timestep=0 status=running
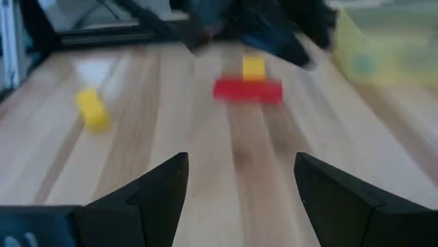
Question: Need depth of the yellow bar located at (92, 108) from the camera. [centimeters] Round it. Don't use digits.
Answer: twenty-eight centimetres

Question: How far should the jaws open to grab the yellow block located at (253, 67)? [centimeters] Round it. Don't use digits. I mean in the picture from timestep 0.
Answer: three centimetres

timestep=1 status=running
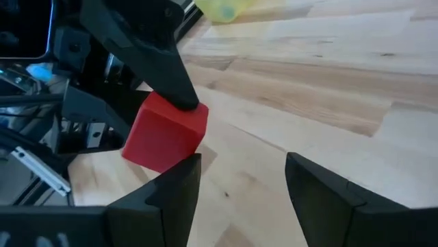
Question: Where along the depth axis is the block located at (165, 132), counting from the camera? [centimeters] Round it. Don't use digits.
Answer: ten centimetres

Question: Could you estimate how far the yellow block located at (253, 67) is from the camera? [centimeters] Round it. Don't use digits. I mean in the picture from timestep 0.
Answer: thirty-one centimetres

